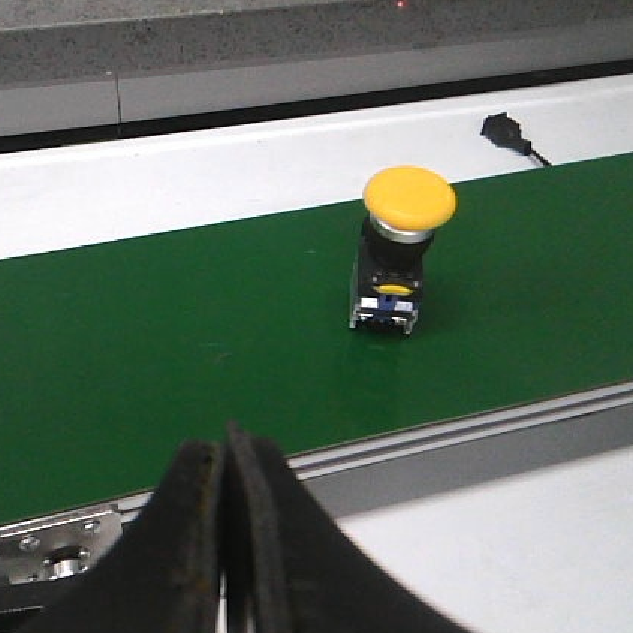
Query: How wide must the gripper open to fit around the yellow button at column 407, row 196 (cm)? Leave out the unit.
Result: 3.7
